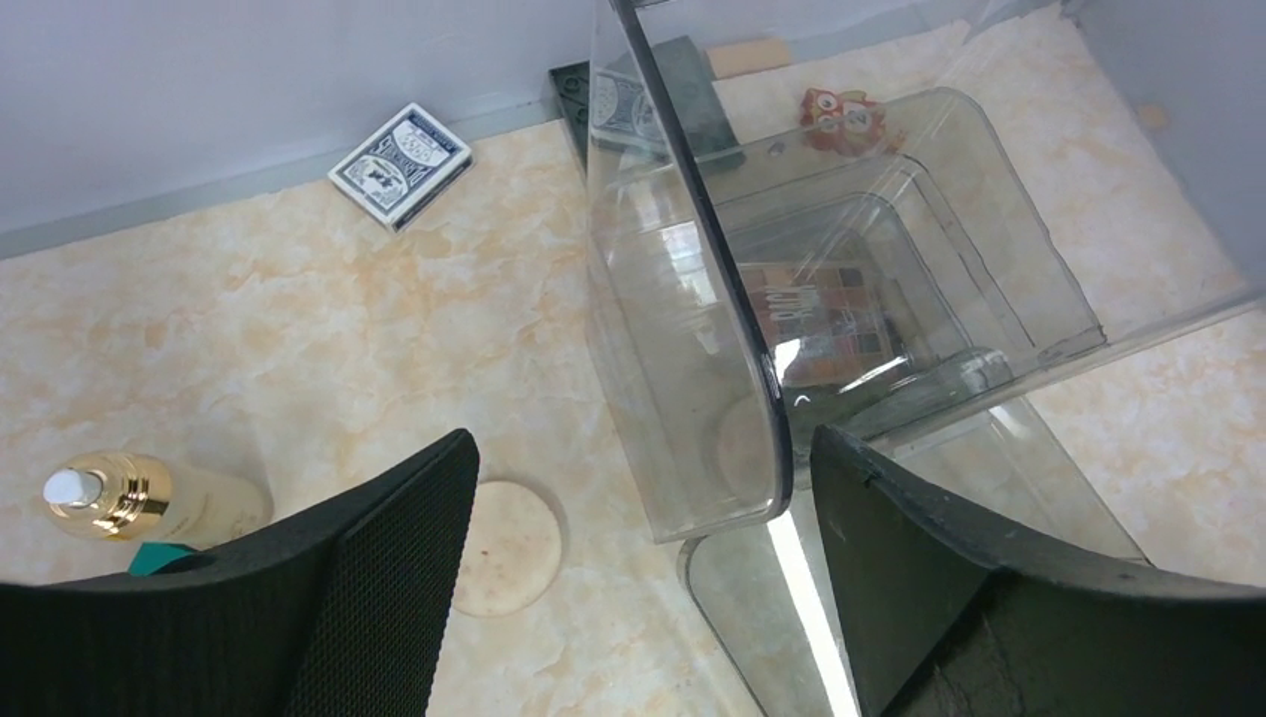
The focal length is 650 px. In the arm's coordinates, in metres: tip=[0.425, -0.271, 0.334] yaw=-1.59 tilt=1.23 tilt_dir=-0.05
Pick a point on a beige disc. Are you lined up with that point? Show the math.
Beige disc: pixel (512, 553)
Spot straight below the gripper: (601, 547)
Offset right in the image ≈ -0.059 m
Offset up in the image ≈ -0.006 m
Image right, in the arm's axes = (cos(yaw), sin(yaw)) = (cos(-1.59), sin(-1.59)) = (-0.019, -1.000)
Image up, in the arm's axes = (-sin(yaw), cos(yaw)) = (1.000, -0.019)
Move = offset right * image right + offset up * image up = -0.059 * (-0.019, -1.000) + (-0.006) * (1.000, -0.019) = (-0.005, 0.059) m
Target = tip + move = (0.425, -0.271) + (-0.005, 0.059) = (0.420, -0.212) m
Length of the move = sqrt((-0.005)^2 + 0.059^2) = 0.059 m
Lined up (within 0.02 m)? 0.059 >= 0.02, so no
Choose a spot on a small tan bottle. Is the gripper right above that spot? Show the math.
Small tan bottle: pixel (120, 496)
Spot straight below the gripper: (601, 547)
Offset right in the image ≈ -0.227 m
Offset up in the image ≈ 0.008 m
Image right, in the arm's axes = (cos(yaw), sin(yaw)) = (cos(-1.59), sin(-1.59)) = (-0.019, -1.000)
Image up, in the arm's axes = (-sin(yaw), cos(yaw)) = (1.000, -0.019)
Move = offset right * image right + offset up * image up = -0.227 * (-0.019, -1.000) + 0.008 * (1.000, -0.019) = (0.012, 0.227) m
Target = tip + move = (0.425, -0.271) + (0.012, 0.227) = (0.437, -0.044) m
Length of the move = sqrt(0.012^2 + 0.227^2) = 0.227 m
Lined up (within 0.02 m)? 0.227 >= 0.02, so no
